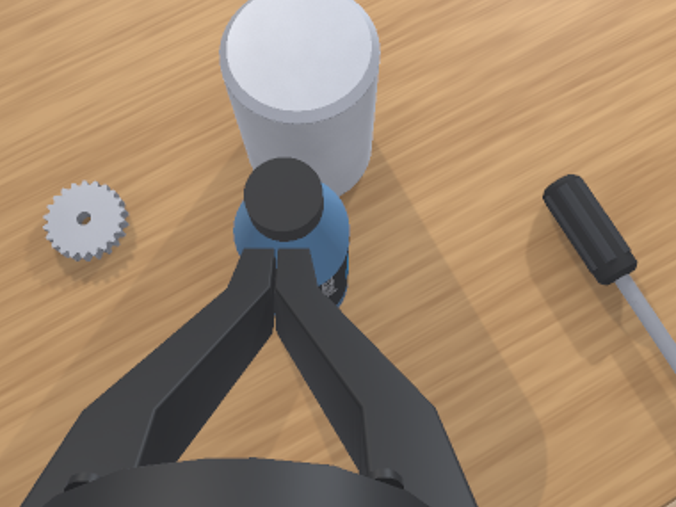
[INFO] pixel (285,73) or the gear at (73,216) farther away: the gear at (73,216)
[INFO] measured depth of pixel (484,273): 39.0 cm
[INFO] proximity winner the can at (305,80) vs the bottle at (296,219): the bottle
